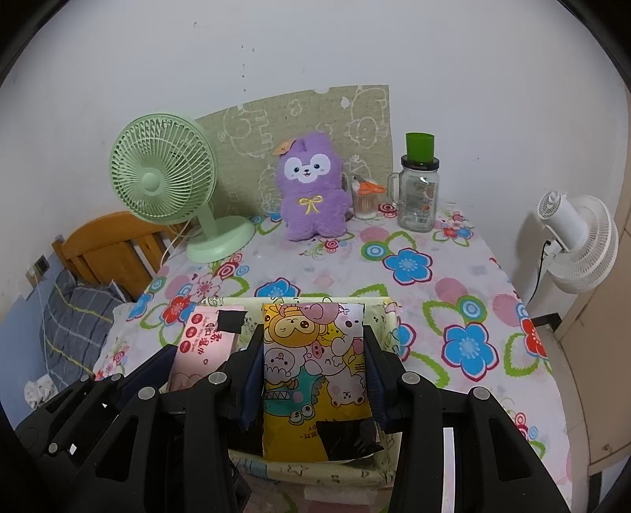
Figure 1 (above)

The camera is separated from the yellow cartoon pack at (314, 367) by 95 mm.
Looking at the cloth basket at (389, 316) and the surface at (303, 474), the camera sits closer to the surface at (303, 474).
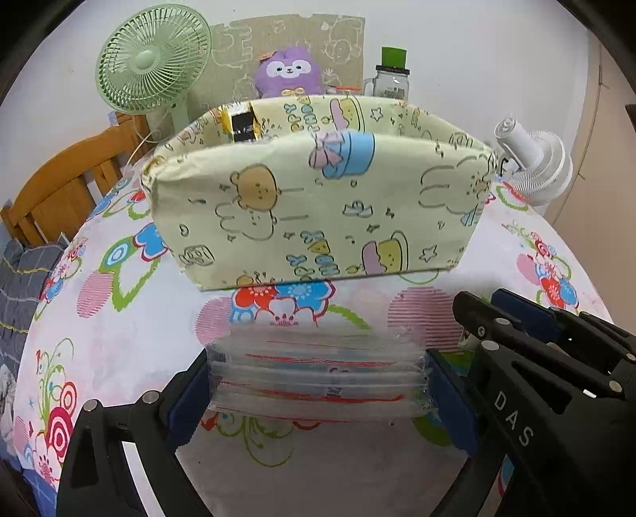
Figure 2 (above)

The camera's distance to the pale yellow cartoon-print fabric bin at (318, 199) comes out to 110 mm.
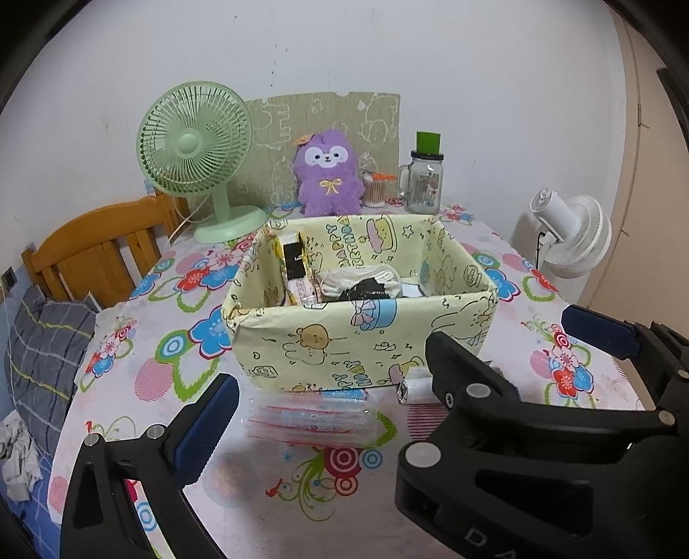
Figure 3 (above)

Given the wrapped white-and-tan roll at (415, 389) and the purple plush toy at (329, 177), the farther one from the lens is the purple plush toy.
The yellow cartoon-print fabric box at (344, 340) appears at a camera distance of 171 mm.
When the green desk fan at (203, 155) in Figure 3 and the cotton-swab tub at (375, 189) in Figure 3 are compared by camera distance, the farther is the cotton-swab tub.
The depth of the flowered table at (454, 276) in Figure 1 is 336 mm.
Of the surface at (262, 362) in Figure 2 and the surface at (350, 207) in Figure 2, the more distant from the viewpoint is the surface at (350, 207) in Figure 2.
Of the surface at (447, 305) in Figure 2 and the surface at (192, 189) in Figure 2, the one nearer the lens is the surface at (192, 189) in Figure 2.
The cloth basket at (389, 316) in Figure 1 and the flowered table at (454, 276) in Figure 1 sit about 215 mm from each other.
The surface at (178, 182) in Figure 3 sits 355 mm from the camera.
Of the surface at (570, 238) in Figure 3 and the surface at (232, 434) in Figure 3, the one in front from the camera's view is the surface at (232, 434) in Figure 3.
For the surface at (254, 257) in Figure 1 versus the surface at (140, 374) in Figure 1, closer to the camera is the surface at (140, 374) in Figure 1.
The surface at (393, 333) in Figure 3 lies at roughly 173 mm from the camera.
